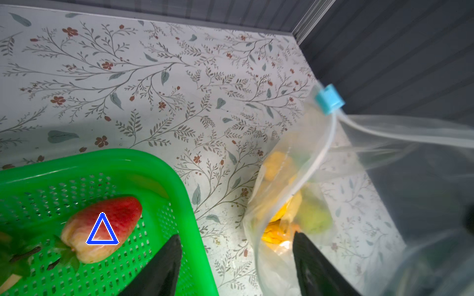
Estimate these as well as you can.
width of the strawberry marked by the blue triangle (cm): 5.5
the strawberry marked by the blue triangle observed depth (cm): 17.7
